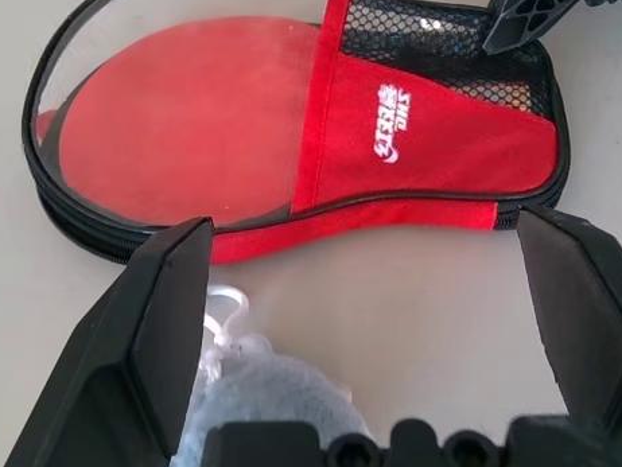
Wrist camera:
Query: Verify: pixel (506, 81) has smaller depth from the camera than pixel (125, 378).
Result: No
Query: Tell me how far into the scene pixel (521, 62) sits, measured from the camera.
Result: 0.275 meters
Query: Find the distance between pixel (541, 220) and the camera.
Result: 0.110 meters
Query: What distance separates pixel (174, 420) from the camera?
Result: 0.093 meters
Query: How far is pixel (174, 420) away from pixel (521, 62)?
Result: 0.258 meters
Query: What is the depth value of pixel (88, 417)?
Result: 0.074 meters
